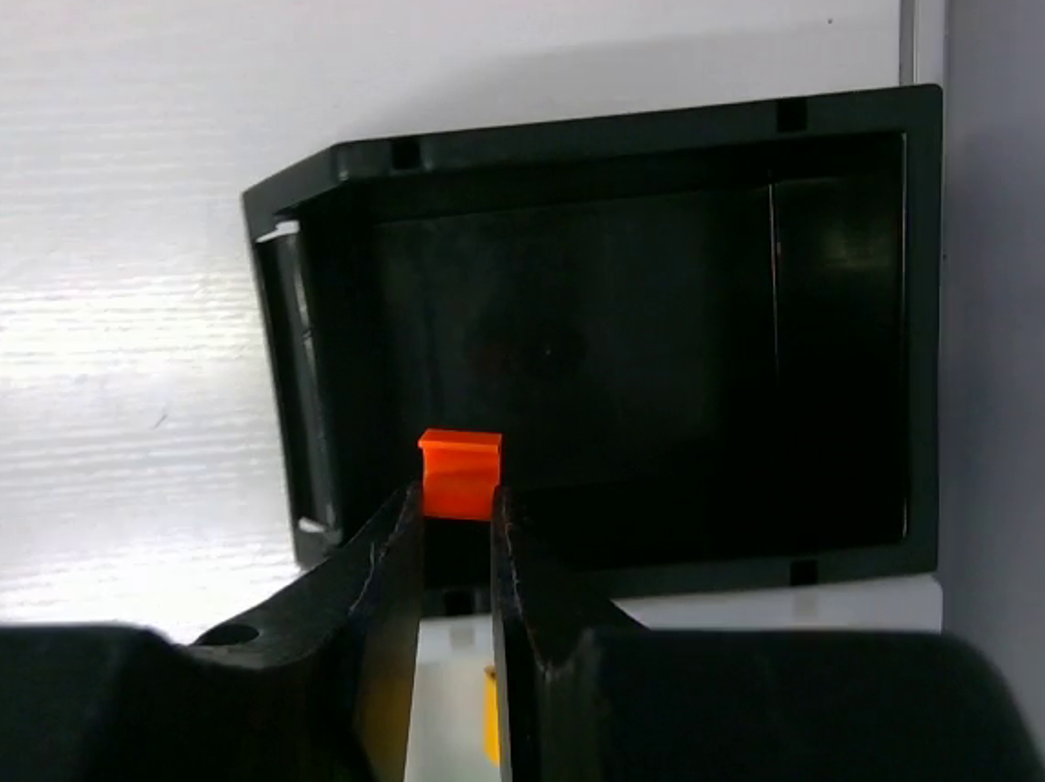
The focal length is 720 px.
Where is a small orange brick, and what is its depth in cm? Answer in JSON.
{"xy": [460, 469], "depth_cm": 14.3}
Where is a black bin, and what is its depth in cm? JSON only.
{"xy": [615, 154], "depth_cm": 16.9}
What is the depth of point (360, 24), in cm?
23.1
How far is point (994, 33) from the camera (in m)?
0.24
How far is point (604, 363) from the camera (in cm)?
24.9
